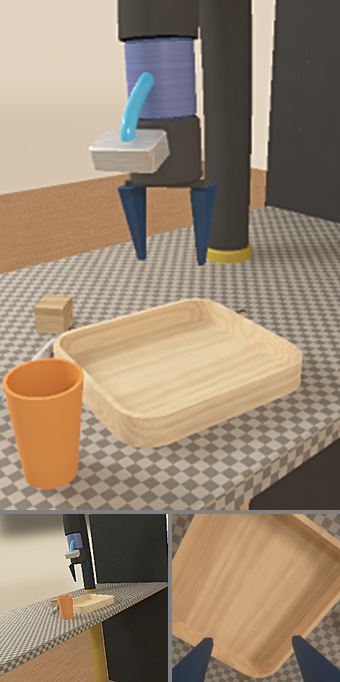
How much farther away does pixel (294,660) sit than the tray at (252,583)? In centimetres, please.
4.4 cm.
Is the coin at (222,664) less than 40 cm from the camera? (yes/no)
yes
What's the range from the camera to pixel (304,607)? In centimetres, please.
I'd estimate 25.9 cm.
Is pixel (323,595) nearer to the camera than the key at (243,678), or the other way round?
Pixel (323,595) is closer.
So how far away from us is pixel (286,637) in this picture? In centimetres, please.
About 27.6 cm.
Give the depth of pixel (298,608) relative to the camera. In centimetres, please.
Around 25.9 cm.
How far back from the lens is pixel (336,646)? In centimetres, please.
28.2 cm or so.
